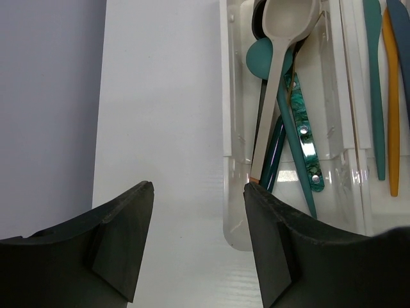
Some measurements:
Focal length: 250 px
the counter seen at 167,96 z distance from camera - 305 mm
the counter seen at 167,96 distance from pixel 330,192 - 207 mm
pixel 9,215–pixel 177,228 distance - 170 mm
